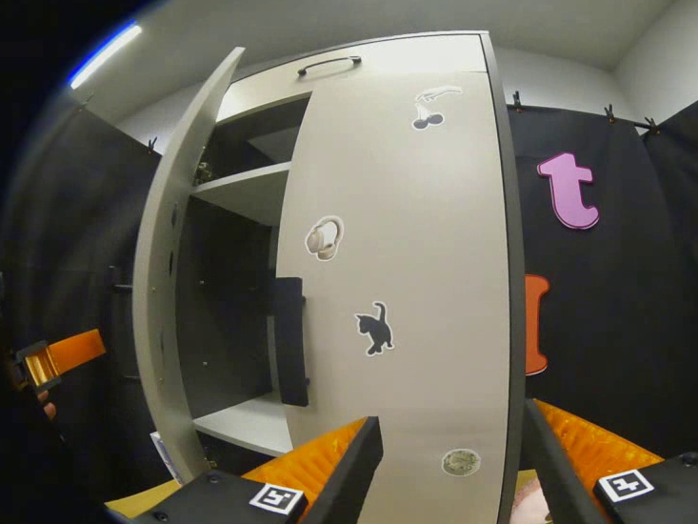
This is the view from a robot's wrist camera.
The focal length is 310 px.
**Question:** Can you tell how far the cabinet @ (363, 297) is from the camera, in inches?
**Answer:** 11.5 inches

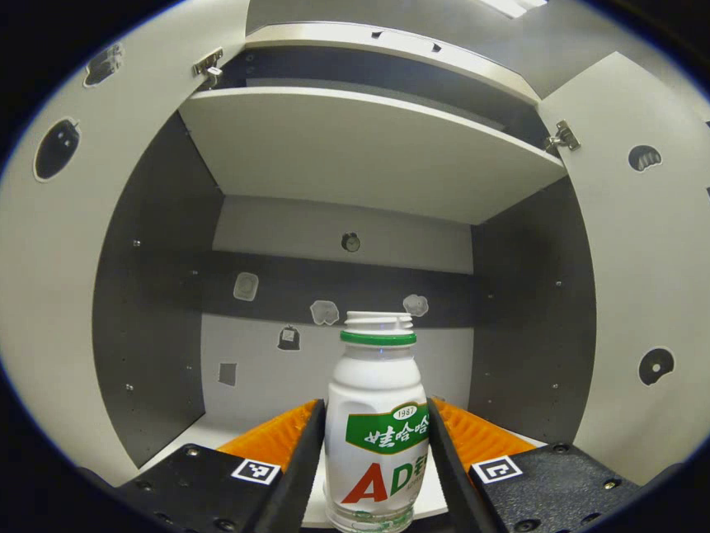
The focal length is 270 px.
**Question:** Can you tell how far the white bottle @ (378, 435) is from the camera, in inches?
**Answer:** 3.8 inches

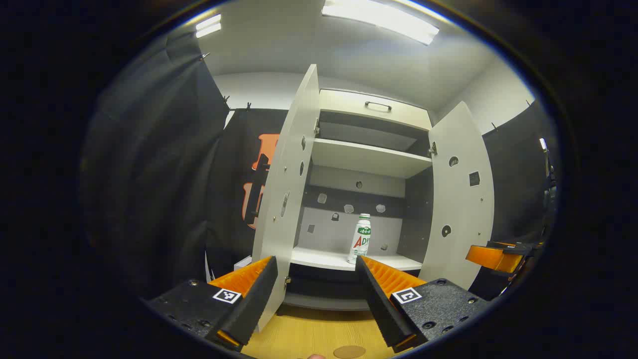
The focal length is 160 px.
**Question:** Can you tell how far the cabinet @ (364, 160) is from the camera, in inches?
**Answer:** 24.6 inches

